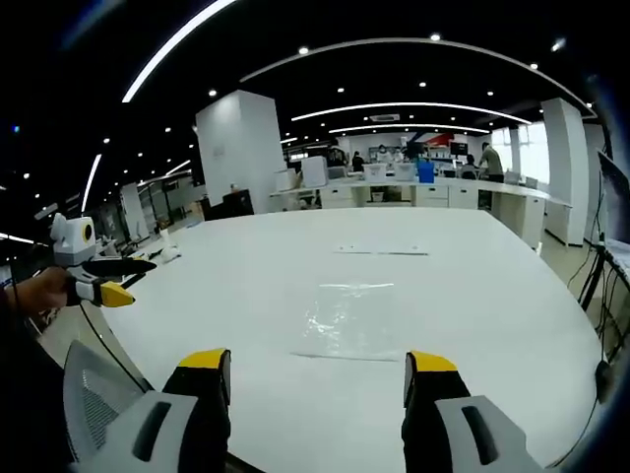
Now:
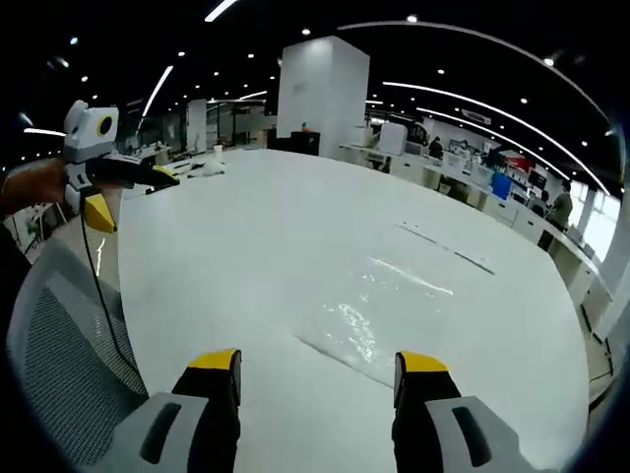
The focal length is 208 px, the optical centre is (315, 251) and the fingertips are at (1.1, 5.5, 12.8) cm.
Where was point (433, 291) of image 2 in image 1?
[378, 289]
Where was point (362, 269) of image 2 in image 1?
[318, 295]
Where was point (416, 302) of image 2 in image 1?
[369, 303]
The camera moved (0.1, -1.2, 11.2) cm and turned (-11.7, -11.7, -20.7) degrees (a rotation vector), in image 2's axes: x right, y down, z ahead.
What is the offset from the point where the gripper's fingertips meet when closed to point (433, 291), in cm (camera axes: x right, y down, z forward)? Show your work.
In image 1: (378, 289)
Lens distortion: too large to triangulate
Depth ≈ 30.4 cm
Right of the camera ≈ 19.7 cm
Down from the camera ≈ 6.6 cm
From the fingertips = (right, down, depth) - fingertips = (19.7, 6.6, 30.4) - (1.1, 5.5, 12.8) = (18.6, 1.1, 17.6) cm
Would the fingertips close on that exact spot? no
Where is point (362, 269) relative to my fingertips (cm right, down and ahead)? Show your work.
In image 1: (318, 295)
Lens distortion: too large to triangulate
Depth ≈ 34.0 cm
Right of the camera = (x - centre x) × depth / focal length = (362 - 315) × 34.0 / 208 = 7.7 cm
Down from the camera = (y - centre y) × depth / focal length = (269 - 251) × 34.0 / 208 = 2.9 cm
From the fingertips = (right, down, depth) - fingertips = (7.7, 2.9, 34.0) - (1.1, 5.5, 12.8) = (6.6, -2.6, 21.2) cm
Would the fingertips close on that exact spot? no
